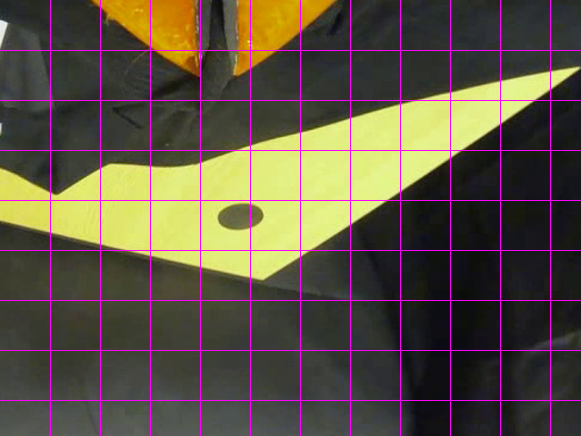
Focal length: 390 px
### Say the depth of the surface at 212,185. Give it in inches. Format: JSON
{"value_in": 15.6}

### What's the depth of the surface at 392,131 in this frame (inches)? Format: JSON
{"value_in": 13.8}

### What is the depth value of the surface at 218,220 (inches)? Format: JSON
{"value_in": 18.3}

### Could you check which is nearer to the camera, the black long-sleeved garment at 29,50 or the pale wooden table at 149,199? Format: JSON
{"value": "black long-sleeved garment"}

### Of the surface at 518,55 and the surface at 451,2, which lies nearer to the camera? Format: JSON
{"value": "surface at 451,2"}

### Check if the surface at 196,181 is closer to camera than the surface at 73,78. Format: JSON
{"value": false}

